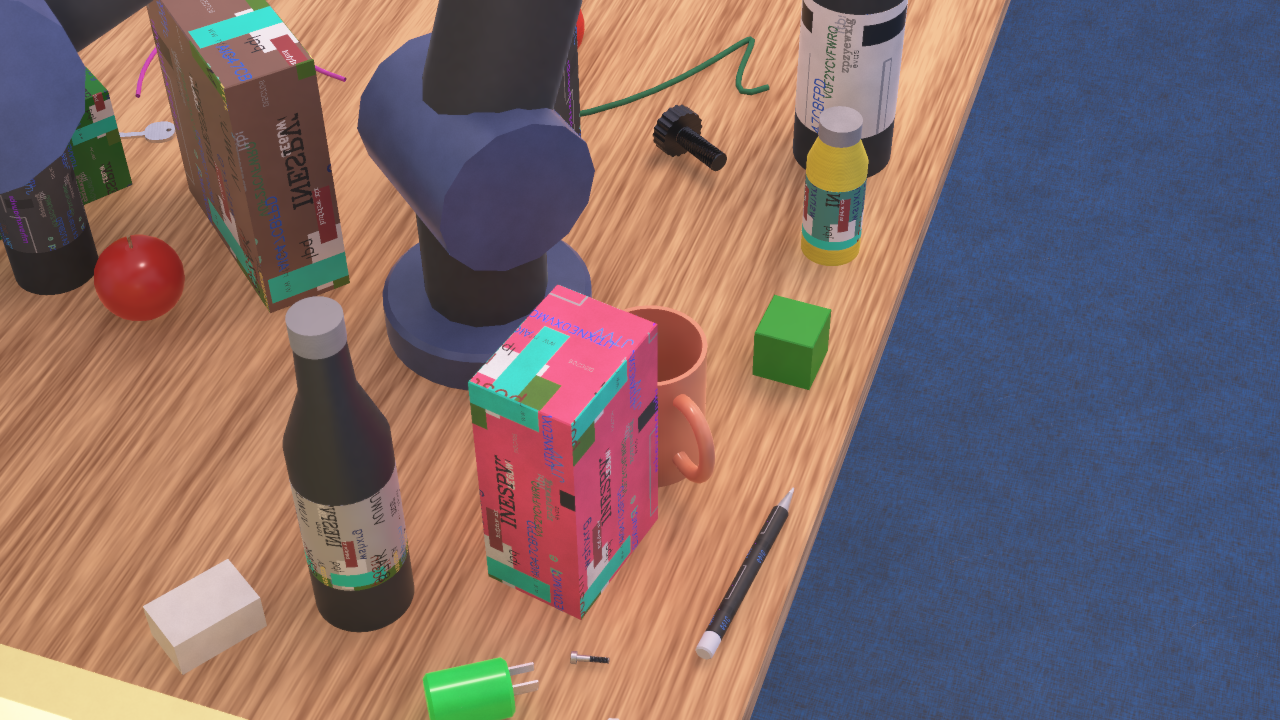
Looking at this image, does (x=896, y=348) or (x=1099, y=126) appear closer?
(x=896, y=348)

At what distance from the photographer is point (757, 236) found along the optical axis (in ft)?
4.399

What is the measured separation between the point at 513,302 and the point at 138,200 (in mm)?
345

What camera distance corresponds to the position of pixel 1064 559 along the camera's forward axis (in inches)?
86.13

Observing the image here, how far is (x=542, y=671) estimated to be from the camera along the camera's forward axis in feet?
3.495

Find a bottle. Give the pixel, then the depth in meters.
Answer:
[343,479], 0.992 meters

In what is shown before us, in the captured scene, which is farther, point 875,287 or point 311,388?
point 875,287

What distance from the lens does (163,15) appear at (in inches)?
48.35

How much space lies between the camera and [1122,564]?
7.157 feet

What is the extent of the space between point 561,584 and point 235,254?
40.2 centimetres

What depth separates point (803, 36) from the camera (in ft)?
4.350

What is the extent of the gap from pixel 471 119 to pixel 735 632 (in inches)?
13.71

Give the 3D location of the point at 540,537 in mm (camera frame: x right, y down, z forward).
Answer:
(-58, 103, 1057)

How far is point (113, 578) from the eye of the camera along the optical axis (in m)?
1.117

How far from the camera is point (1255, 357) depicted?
2431mm

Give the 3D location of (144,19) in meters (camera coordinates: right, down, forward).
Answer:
(-0.422, -0.290, 1.549)

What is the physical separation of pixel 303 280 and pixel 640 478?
1.080 feet

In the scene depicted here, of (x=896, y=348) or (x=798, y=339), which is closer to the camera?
(x=798, y=339)

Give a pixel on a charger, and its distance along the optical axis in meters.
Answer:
(475, 690), 1.017 meters
